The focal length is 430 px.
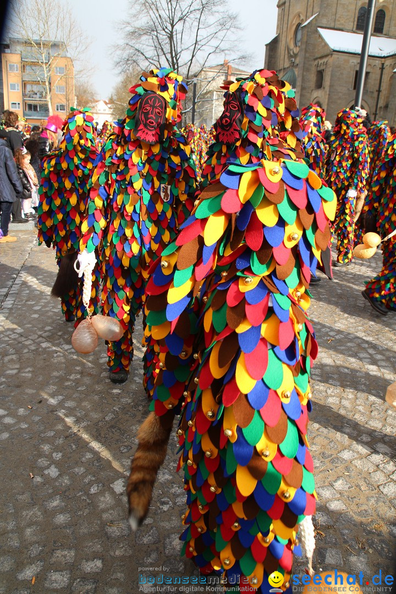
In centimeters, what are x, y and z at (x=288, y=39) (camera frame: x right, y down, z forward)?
(825, -2346, 3897)

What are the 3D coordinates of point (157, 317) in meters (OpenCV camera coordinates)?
(-0.15, 0.07, 1.54)

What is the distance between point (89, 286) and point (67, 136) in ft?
6.81

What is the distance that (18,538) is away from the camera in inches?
82.7

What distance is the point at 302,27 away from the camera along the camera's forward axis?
33.4 metres

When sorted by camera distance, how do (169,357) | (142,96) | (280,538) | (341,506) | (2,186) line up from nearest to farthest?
(280,538) → (169,357) → (341,506) → (142,96) → (2,186)

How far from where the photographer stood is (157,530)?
2.17m

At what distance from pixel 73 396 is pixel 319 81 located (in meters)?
36.2

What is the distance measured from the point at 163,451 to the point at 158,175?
195cm

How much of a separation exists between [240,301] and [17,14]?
89 centimetres

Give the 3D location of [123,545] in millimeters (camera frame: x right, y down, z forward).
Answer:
(-363, 1212, 2080)

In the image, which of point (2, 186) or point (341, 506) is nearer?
point (341, 506)

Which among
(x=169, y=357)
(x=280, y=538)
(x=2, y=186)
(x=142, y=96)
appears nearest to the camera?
(x=280, y=538)

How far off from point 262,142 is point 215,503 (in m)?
2.26

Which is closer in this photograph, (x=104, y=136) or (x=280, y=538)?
(x=280, y=538)

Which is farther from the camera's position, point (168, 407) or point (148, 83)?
point (148, 83)

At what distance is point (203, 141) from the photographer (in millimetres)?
13914

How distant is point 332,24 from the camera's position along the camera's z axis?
109ft

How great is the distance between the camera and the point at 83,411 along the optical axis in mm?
3170

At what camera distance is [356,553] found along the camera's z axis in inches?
81.0

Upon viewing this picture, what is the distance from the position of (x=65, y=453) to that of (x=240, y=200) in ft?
6.96

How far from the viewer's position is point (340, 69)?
3034cm

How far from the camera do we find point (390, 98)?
29.0m
